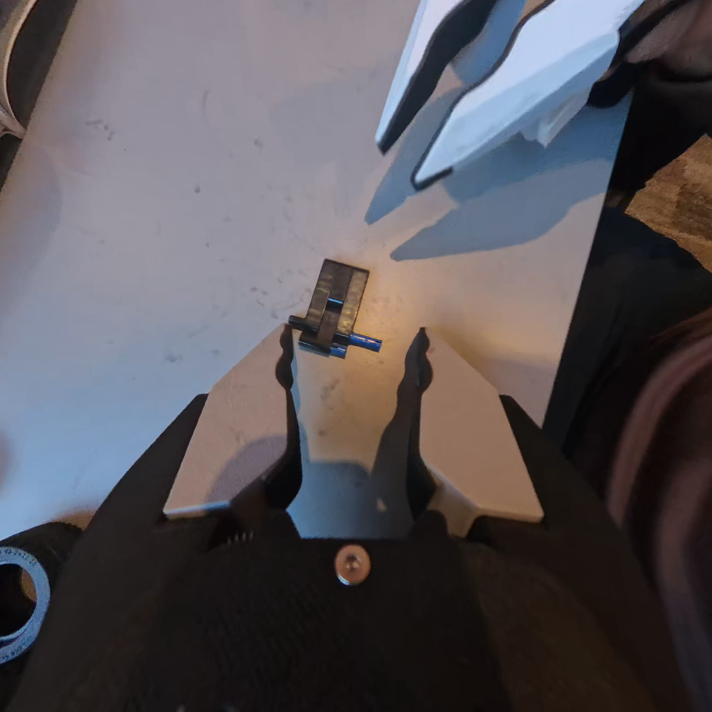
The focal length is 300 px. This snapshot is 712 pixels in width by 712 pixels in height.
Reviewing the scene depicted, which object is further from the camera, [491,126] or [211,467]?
[491,126]

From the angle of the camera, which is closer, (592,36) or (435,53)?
(592,36)

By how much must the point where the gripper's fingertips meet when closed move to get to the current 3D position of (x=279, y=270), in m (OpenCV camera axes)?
(-0.040, -0.030, 0.005)

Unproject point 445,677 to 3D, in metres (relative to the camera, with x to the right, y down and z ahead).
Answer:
(0.012, 0.042, 0.039)

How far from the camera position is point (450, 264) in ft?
0.52

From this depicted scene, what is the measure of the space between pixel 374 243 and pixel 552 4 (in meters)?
0.10

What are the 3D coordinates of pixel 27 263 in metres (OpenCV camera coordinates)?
(-0.171, -0.049, 0.156)

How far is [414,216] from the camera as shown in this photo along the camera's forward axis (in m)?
0.16

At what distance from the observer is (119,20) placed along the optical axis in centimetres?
17.7

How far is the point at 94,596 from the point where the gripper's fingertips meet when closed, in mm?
124

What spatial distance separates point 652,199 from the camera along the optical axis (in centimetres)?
89.5

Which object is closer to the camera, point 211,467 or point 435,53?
point 211,467

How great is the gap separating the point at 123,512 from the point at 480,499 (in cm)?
7.4

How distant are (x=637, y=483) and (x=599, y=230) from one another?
8.24 inches

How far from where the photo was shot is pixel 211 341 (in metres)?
0.15

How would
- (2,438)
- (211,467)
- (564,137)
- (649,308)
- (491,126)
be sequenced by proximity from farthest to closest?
1. (649,308)
2. (564,137)
3. (2,438)
4. (491,126)
5. (211,467)

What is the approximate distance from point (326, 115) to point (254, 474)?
7.63 inches

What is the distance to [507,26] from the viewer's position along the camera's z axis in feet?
0.41

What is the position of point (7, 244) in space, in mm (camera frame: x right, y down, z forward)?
(-183, -58, 157)

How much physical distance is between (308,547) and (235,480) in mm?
25

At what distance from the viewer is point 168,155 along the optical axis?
166mm

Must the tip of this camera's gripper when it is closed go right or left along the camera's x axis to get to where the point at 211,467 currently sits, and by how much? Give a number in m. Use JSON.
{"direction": "left", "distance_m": 0.034}

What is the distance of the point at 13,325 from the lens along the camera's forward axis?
0.15 m

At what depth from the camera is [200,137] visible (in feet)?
0.55

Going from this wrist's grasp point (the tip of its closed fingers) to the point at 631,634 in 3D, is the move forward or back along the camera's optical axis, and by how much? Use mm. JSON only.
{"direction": "back", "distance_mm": 107}

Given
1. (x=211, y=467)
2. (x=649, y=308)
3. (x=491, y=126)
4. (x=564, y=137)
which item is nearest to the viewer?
(x=211, y=467)

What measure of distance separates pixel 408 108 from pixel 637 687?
0.16 meters
